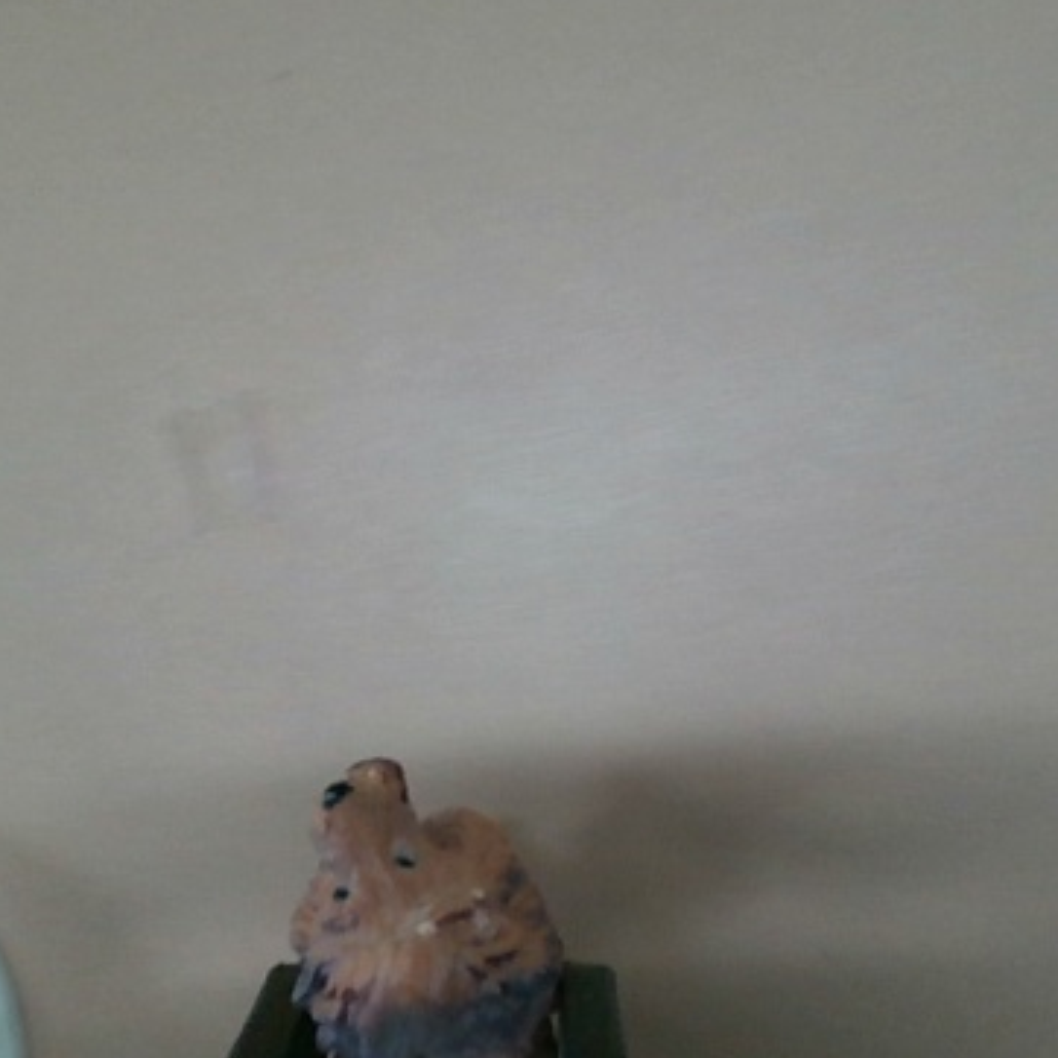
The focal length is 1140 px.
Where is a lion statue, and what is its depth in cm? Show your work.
Position in the image: (419, 960)
Edges: (316, 1030), (550, 1024)
Size in the image = sqrt((550 - 316)**2 + (1030 - 1024)**2) = 234 px
True size ~ 2.8 cm
Distance = focal length * true size / size in the image = 1140 * 2.8 / 234 = 13.6 cm
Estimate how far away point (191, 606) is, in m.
0.25
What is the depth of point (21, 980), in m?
0.25
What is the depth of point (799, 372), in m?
0.23
